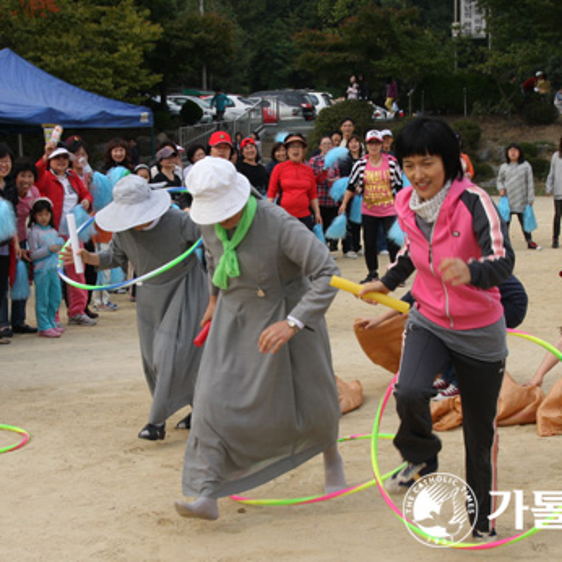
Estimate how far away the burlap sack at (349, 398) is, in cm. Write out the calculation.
Opposite edges: (338, 376), (344, 415)
Actual size ≈ 30.2 cm
Size in the image = sqrt((344 - 338)^2 + (415 - 376)^2) = 39 px
Focal length ≈ 1000 px
Depth = focal length * actual size / size in the image = 1000 * 30.2 / 39 = 774.4 cm
